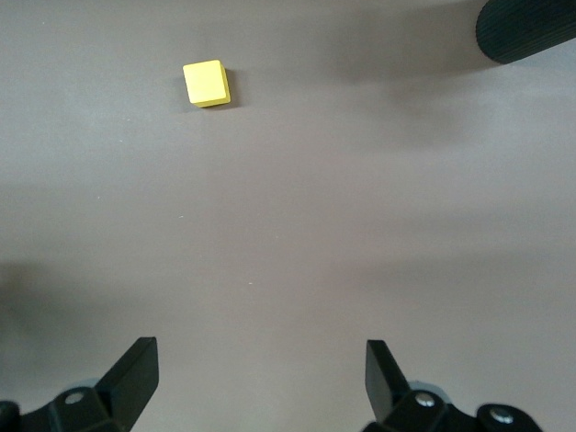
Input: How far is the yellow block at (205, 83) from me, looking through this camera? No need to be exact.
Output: Around 46 centimeters.
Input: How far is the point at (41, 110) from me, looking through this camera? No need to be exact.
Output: Around 53 centimeters.
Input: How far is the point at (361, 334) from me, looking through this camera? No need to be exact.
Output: Around 59 centimeters.
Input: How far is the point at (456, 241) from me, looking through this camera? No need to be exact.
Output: Around 56 centimeters.
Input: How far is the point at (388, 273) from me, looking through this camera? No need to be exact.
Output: Around 57 centimeters.
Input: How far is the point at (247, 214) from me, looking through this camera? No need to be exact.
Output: Around 55 centimeters.
